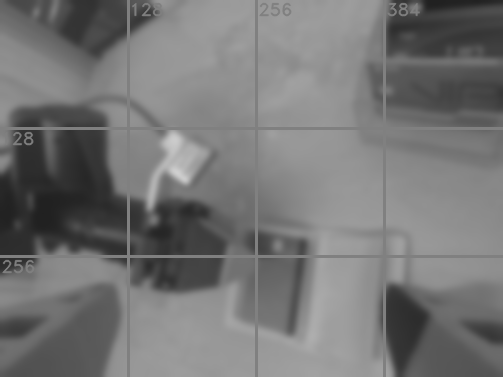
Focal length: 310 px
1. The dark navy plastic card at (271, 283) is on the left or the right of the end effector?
right
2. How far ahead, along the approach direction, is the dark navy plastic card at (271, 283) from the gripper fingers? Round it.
about 15 cm
